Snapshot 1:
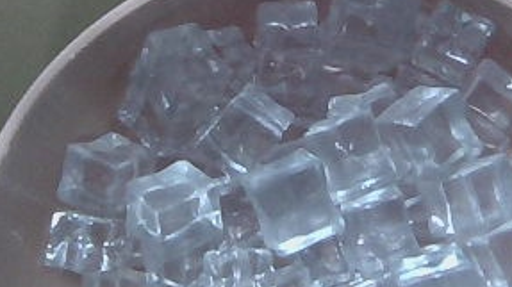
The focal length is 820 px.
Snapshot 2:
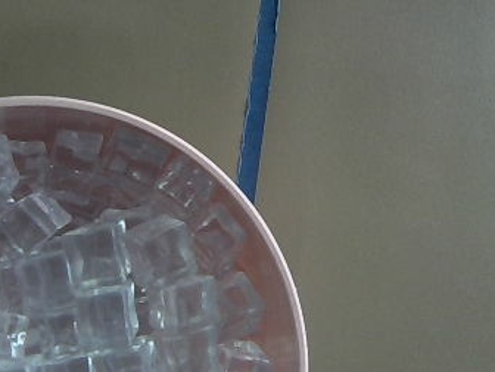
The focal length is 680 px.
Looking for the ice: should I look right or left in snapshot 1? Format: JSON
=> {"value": "left"}
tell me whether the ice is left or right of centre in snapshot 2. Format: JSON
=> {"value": "left"}
